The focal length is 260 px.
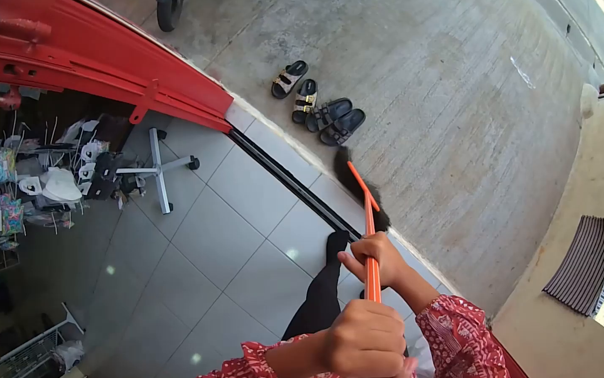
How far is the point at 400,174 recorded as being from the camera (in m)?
1.169

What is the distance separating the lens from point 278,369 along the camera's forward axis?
0.839ft

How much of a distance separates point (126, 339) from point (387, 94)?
2.460 meters

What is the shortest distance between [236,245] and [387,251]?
0.968 m

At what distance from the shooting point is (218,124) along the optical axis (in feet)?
3.600

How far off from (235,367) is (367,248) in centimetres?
24.7

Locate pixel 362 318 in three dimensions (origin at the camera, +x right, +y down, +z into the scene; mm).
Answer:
(48, 100, 180)

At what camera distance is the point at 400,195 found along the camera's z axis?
116.9cm

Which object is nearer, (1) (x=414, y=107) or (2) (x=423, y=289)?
(2) (x=423, y=289)

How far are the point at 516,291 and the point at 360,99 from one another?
1.407 meters

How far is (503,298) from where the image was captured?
106.4 centimetres

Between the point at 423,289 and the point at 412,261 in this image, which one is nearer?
the point at 423,289

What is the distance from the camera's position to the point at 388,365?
0.141 meters

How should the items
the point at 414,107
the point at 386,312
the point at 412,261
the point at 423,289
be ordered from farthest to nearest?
the point at 414,107 → the point at 412,261 → the point at 423,289 → the point at 386,312

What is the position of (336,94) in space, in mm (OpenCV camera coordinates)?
(168, -468, 1208)

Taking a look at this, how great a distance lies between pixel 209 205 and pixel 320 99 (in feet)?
2.414

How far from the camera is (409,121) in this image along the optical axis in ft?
3.855

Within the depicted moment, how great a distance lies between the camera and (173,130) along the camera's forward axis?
1.215 m

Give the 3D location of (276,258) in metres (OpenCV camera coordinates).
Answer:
(-0.117, 0.320, 1.163)

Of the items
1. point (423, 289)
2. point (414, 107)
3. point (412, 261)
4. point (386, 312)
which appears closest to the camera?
point (386, 312)

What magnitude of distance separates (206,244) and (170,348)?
932 millimetres

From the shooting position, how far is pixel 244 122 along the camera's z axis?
3.806 ft
